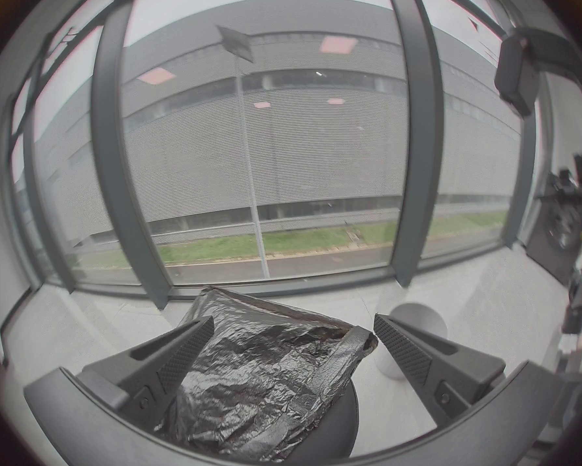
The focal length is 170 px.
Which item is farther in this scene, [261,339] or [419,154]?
[419,154]

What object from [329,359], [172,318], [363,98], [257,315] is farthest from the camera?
[172,318]

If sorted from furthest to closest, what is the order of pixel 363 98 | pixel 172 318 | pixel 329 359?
pixel 172 318, pixel 363 98, pixel 329 359

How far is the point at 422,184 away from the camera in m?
0.621

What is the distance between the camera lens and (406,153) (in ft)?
2.222

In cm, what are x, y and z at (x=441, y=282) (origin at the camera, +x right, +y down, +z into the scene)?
(93.8, 30.5, 81.8)

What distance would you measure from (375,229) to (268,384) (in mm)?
865

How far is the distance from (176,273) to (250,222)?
597 millimetres

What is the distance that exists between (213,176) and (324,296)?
0.814m

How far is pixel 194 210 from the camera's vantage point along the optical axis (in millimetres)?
749

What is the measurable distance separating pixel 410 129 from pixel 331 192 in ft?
1.619

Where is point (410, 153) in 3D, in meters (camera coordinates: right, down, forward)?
(0.565, -0.378, 0.656)

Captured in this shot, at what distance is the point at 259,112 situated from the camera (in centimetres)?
58.9

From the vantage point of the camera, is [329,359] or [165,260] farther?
[165,260]

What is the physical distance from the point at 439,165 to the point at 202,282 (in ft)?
4.480

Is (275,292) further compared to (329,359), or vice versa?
(275,292)

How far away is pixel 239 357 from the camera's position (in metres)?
0.204

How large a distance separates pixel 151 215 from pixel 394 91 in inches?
52.05

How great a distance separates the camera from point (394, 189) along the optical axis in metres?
0.761

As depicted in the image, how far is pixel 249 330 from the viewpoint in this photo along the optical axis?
0.233 metres

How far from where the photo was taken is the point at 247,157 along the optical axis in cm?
66.7

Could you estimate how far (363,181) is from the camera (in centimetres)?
73.9

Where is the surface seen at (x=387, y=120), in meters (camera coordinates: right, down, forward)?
(0.428, -0.505, 0.608)
